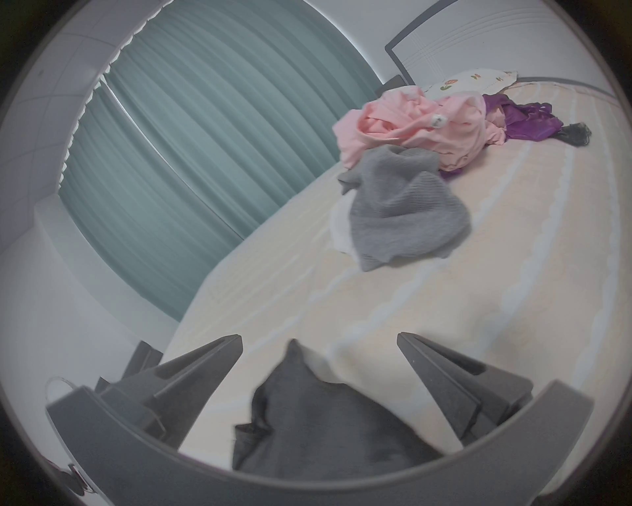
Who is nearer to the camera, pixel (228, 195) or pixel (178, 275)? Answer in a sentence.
The closer one is pixel (228, 195).
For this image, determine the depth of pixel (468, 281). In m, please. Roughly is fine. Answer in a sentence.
That's 0.1 m.
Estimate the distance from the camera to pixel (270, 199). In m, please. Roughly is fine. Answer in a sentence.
It's about 1.3 m away.
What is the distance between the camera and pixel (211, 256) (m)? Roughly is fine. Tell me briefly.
1.5 m, roughly.
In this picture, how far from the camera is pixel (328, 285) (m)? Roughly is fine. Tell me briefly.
Roughly 0.2 m from the viewpoint.
